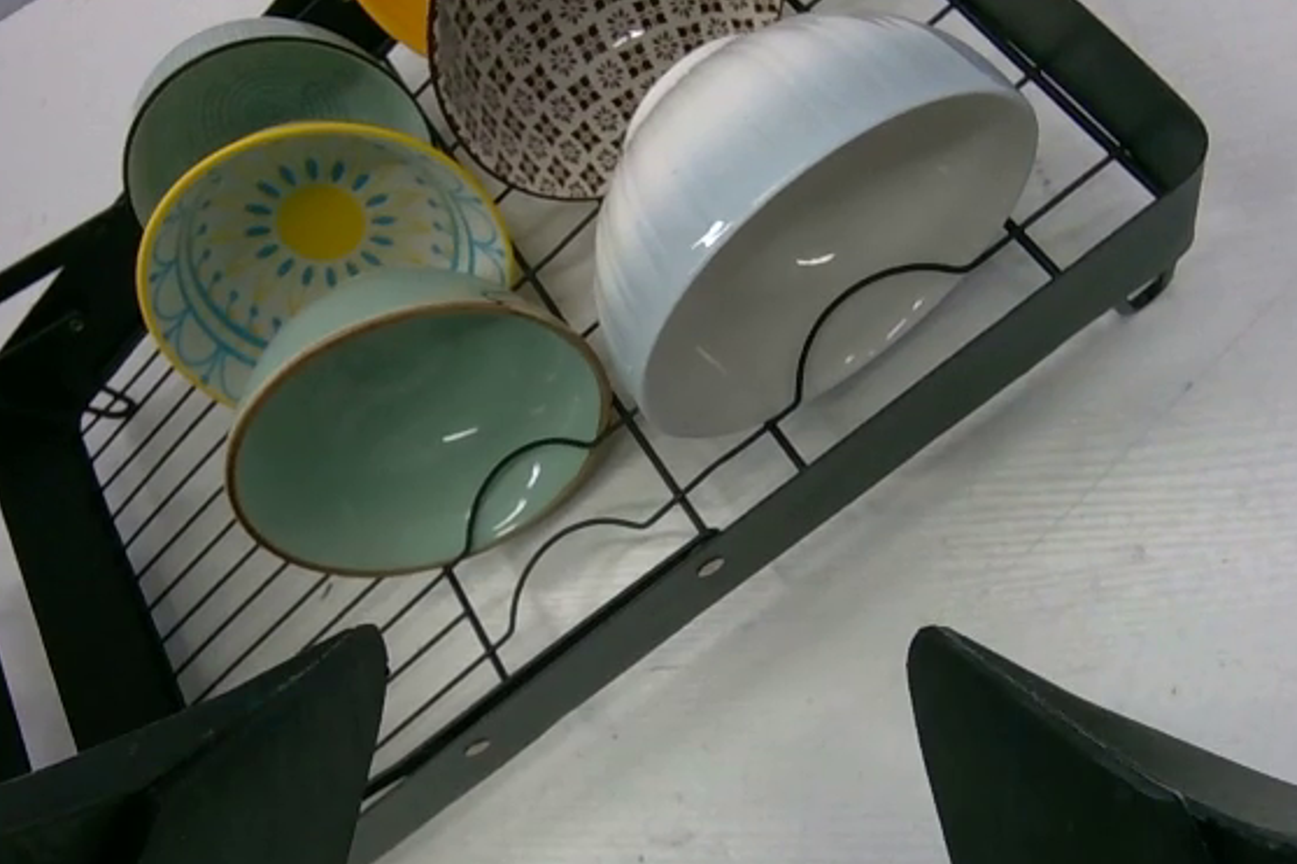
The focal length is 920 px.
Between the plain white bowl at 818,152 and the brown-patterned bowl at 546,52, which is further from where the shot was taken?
The brown-patterned bowl.
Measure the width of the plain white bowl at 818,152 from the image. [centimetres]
9.9 centimetres.
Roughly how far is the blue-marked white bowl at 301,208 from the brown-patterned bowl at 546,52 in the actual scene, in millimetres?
101 millimetres.
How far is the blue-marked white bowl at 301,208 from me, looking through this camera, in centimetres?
32.2 centimetres.
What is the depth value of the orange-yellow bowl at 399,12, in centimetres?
30.0 centimetres.
